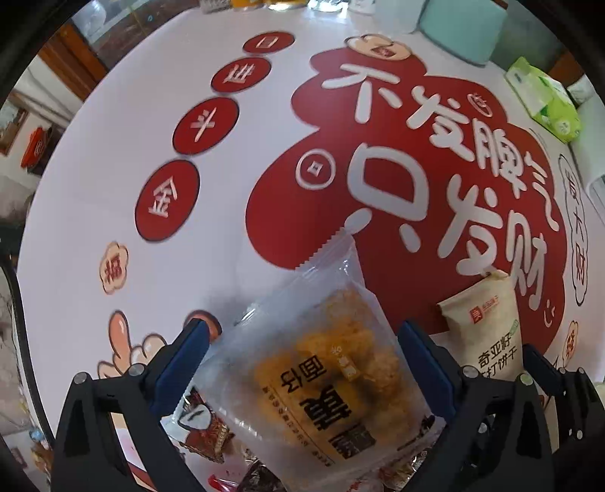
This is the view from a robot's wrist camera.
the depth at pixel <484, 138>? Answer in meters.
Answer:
0.137m.
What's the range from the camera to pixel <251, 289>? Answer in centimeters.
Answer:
11.9cm.
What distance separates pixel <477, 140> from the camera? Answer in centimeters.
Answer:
13.6cm.
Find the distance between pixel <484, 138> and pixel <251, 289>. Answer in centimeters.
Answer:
22.6cm.
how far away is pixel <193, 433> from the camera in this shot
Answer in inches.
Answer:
4.1in.
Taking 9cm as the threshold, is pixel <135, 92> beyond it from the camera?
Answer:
Yep.
